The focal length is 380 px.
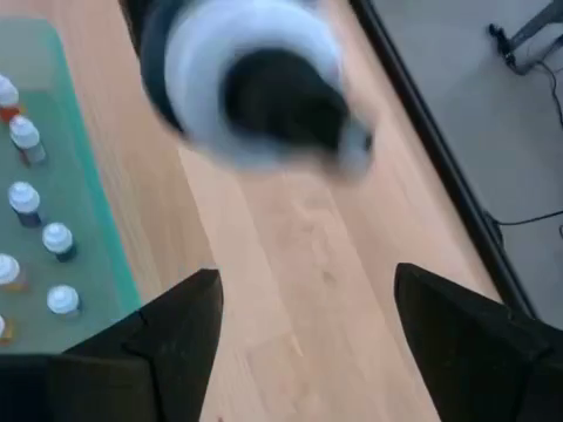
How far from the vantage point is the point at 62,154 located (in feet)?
1.011

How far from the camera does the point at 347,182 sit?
40.5 centimetres

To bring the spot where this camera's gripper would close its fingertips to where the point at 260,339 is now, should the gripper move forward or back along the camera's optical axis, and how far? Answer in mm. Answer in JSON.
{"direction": "forward", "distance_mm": 196}

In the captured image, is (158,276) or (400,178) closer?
(158,276)

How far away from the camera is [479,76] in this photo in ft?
6.851

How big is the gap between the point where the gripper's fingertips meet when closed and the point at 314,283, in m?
0.239

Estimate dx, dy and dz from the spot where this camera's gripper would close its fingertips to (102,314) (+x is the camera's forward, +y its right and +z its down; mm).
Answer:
(161, -138, 56)

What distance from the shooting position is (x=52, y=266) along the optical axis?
27.1cm

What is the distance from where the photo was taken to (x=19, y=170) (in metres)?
0.291

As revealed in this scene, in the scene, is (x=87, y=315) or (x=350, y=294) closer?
(x=87, y=315)

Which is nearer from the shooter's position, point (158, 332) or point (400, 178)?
point (158, 332)

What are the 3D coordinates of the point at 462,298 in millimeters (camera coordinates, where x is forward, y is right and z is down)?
(81, 39, 19)

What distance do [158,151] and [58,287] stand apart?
0.149m

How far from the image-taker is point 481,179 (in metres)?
1.754

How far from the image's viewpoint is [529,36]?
2.163m

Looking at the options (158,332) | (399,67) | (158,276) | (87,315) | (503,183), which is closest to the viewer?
(158,332)

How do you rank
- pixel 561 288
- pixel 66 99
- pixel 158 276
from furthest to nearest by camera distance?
1. pixel 561 288
2. pixel 66 99
3. pixel 158 276

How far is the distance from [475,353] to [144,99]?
356mm

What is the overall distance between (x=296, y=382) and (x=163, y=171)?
0.211 m

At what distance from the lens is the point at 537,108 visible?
2.170 m

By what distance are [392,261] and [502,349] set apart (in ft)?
1.084

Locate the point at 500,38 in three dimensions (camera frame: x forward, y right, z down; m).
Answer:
(2.298, 1.322, -1.047)

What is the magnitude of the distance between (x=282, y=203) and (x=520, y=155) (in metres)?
2.002

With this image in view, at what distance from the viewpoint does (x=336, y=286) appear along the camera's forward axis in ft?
1.149

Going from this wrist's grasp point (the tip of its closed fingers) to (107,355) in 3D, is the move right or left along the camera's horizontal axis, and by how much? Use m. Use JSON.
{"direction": "left", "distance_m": 0.035}

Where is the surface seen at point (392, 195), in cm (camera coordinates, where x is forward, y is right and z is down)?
(42.3, 12.3, -1.8)

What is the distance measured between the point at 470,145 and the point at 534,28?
3.003 ft
